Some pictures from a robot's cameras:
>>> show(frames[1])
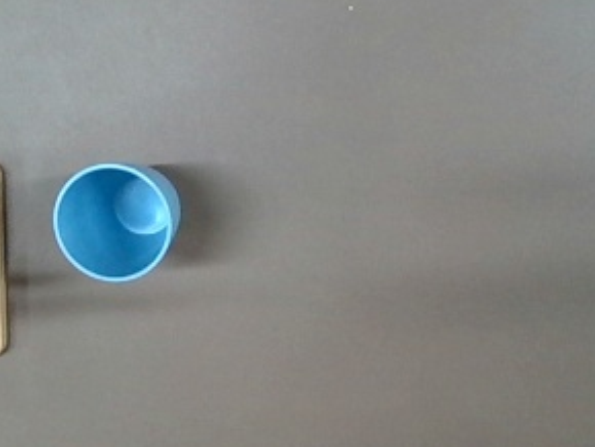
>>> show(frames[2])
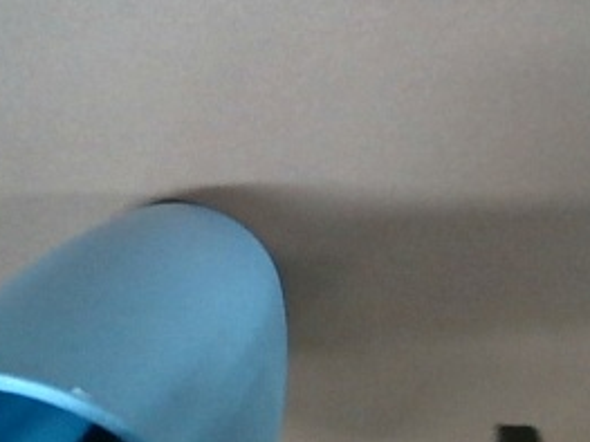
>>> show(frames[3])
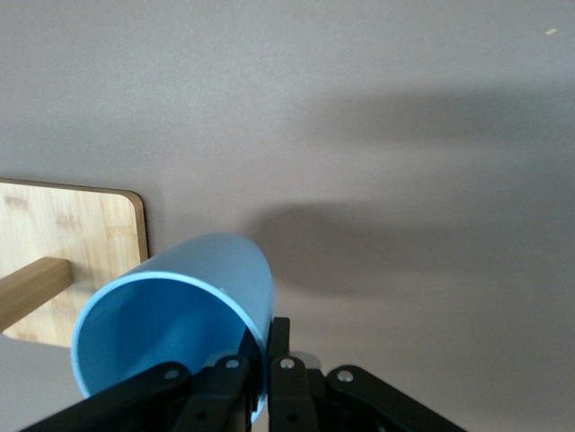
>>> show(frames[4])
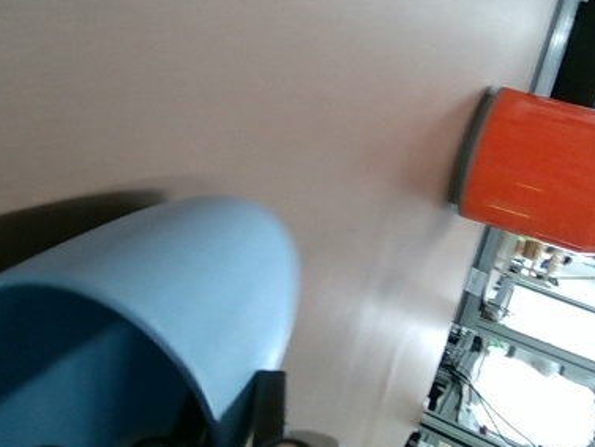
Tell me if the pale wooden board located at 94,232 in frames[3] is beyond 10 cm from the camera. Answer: Yes.
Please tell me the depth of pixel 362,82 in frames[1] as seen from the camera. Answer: Somewhere near 60.9 cm.
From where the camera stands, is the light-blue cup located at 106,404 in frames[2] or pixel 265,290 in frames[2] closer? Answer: The light-blue cup located at 106,404 in frames[2] is nearer the lens.
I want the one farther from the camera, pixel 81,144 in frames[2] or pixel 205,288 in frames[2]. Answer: Pixel 81,144 in frames[2] sits farther back.
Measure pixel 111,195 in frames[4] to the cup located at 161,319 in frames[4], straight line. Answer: approx 8.1 cm
